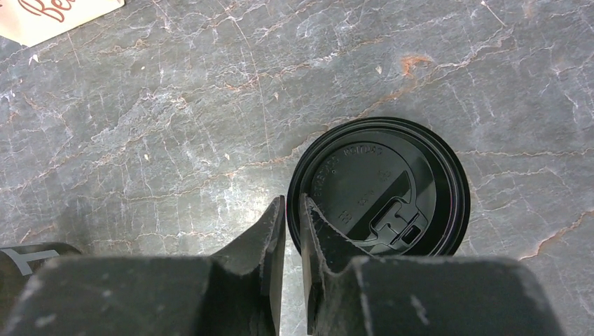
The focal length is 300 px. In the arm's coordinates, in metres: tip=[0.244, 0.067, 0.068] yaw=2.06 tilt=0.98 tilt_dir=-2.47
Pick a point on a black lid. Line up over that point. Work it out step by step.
Black lid: pixel (380, 175)
Going straight down, the gripper lands at: (316, 199)
Gap right in the image ≈ 0.043 m
Gap up in the image ≈ 0.015 m
Image right, in the arm's axes = (cos(yaw), sin(yaw)) = (cos(2.06), sin(2.06)) = (-0.470, 0.883)
Image up, in the arm's axes = (-sin(yaw), cos(yaw)) = (-0.883, -0.470)
Move = gap right × image right + gap up × image up = 0.043 × (-0.470, 0.883) + 0.015 × (-0.883, -0.470) = (-0.033, 0.031) m
Goal = tip + move = (0.244, 0.067) + (-0.033, 0.031) = (0.211, 0.098) m
Length of the move = √((-0.033)² + 0.031²) = 0.045 m
Already lined up (within 0.02 m)? 0.045 ≥ 0.02, so no
